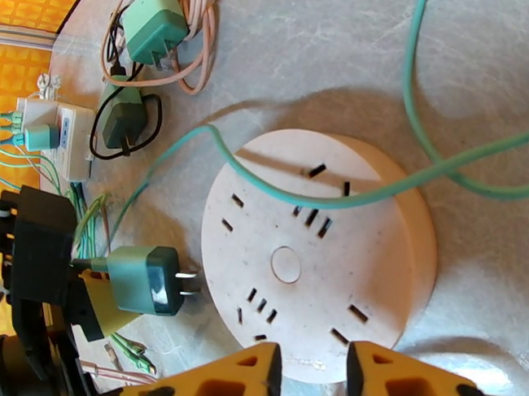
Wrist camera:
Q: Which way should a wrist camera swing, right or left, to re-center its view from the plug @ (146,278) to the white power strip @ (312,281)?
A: right
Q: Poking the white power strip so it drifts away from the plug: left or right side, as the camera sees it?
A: left
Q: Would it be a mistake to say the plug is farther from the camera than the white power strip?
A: no
